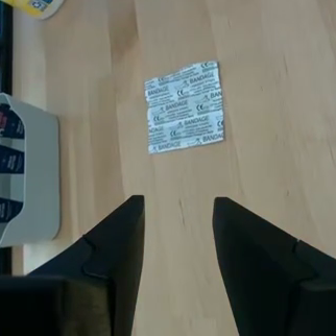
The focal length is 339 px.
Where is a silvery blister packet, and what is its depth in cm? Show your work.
Pixel: (185, 108)
Edges: (178, 70), (188, 148)
Apparent size = √((188 − 178)² + (148 − 70)²) = 79 px
Real size ≈ 8.5 cm
Distance from the camera = focal length × real size ÷ apparent size = 339 × 8.5 ÷ 79 = 36.5 cm
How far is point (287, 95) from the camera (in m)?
0.281
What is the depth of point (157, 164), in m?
0.358
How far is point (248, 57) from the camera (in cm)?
30.9
